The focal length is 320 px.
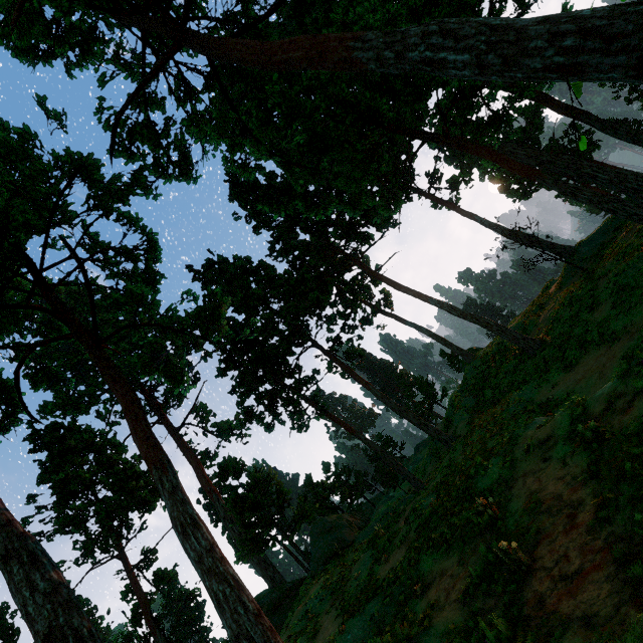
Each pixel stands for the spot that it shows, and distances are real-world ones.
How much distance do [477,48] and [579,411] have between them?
10386mm

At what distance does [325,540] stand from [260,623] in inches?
880

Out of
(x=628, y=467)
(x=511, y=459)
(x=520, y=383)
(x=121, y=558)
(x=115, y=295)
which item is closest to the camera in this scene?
(x=628, y=467)

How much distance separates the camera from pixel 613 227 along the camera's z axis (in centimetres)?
2291

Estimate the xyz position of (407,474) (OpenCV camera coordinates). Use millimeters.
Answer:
(6145, 10961, 23000)

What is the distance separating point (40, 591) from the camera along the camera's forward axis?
26.4 feet

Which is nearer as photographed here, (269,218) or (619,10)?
(619,10)

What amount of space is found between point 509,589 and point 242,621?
589 centimetres

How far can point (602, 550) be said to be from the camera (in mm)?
5789

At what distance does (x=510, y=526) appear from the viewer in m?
9.18

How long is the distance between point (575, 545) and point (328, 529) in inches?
947

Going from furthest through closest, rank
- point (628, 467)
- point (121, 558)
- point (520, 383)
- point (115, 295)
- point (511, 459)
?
point (121, 558) → point (520, 383) → point (511, 459) → point (115, 295) → point (628, 467)

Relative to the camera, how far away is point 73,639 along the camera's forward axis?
7590mm

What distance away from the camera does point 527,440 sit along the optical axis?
1213 centimetres

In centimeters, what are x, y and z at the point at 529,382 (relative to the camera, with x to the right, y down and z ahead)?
(1269, 370, 1956)

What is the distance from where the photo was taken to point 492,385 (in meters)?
24.4

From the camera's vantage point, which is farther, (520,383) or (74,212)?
(520,383)

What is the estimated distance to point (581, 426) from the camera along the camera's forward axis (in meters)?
8.95

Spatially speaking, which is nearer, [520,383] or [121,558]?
[520,383]

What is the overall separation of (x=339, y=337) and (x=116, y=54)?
25.0m

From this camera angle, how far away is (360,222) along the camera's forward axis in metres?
30.0

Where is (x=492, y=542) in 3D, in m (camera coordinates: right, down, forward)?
(5.01, 6.45, 9.40)

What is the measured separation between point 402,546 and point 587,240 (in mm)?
25160
